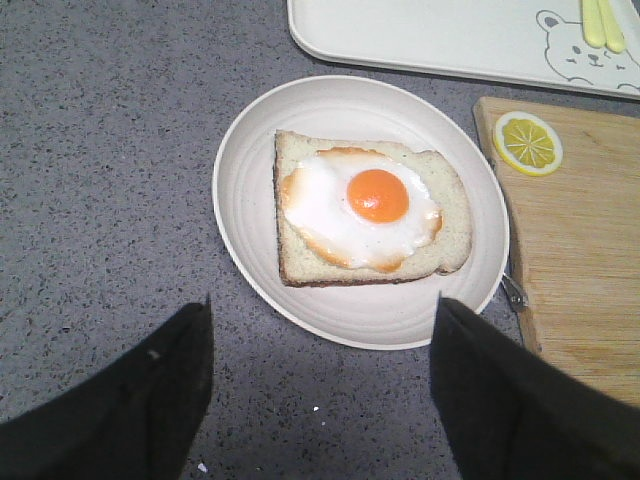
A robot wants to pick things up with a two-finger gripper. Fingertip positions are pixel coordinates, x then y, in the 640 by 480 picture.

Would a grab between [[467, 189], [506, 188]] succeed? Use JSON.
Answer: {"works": true}

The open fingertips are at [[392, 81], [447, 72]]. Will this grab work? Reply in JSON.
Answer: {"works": false, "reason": "misses"}

